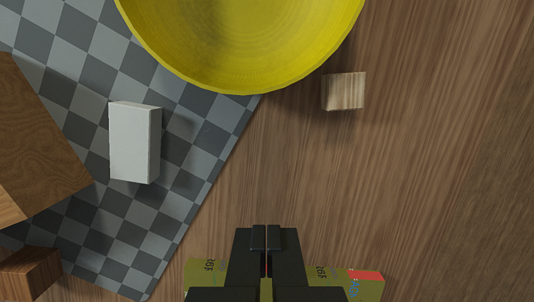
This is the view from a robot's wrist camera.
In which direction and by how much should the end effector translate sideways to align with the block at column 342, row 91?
Relative to the jaws, the side-to-side position of the block at column 342, row 91 is 0.062 m to the right.

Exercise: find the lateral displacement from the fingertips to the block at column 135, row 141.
Relative to the jaws, the side-to-side position of the block at column 135, row 141 is 0.116 m to the left.

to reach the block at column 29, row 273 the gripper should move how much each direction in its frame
Relative to the gripper's fingertips, the block at column 29, row 273 is positioned 0.238 m to the left, 0.104 m down and 0.079 m forward.

